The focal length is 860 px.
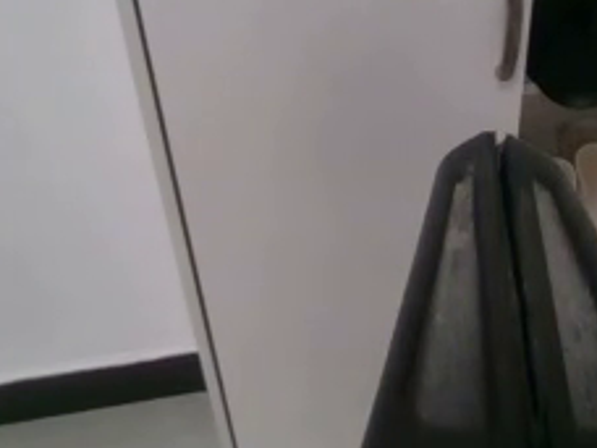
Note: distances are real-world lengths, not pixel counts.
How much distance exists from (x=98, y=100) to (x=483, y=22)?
39.4 centimetres

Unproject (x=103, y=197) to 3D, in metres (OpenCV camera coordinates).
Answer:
(-0.176, -0.025, 0.832)

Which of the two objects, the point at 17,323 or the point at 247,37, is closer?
the point at 247,37

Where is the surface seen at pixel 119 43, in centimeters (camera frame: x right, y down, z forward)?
(-14.3, -14.8, 72.9)

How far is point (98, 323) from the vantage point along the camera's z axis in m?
0.940

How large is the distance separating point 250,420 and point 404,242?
20.5cm

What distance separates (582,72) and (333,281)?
0.228m

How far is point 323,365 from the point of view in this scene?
654 mm

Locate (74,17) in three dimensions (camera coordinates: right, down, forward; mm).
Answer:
(-174, -165, 713)

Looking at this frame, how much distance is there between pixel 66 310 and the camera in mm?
921

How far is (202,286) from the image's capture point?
22.61 inches

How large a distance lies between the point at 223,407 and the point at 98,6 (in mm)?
327

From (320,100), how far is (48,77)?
0.334 m

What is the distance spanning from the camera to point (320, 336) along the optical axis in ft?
2.074

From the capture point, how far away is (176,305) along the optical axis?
0.935 m

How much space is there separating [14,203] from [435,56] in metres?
0.479

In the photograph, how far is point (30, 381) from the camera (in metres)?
0.974

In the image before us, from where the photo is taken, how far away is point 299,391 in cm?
67.0

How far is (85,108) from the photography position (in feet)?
2.518
